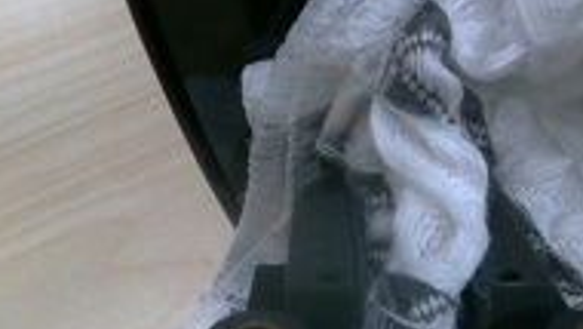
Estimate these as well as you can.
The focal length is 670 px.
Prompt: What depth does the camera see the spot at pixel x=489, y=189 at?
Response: around 0.091 metres

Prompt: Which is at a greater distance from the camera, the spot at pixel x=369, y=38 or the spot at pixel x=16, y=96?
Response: the spot at pixel x=16, y=96

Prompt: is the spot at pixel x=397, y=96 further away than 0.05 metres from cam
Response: yep

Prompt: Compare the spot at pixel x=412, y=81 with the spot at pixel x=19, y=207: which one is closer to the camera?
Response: the spot at pixel x=412, y=81

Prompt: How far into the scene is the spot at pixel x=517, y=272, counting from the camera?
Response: around 0.078 metres

